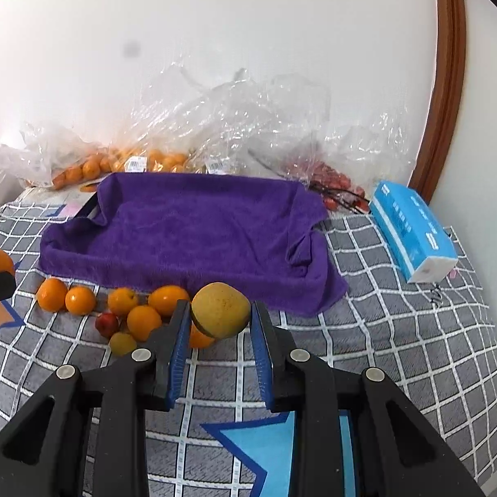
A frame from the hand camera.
Depth-wise, the yellowish fruit @ x=121, y=343 or the yellow fruit @ x=221, y=311: which comes first?
=> yellow fruit
Planning a pinch grasp: is the yellow fruit @ x=221, y=311 narrower than the 4 cm finger gap? Return a boolean.
=> True
Depth estimate for the blue tissue box, please. (Unit: centimeters)
=> 23.2
What's the 3D distance the yellow fruit @ x=221, y=311 to the blue tissue box @ x=423, y=250 (centimeters)?
=> 27.5
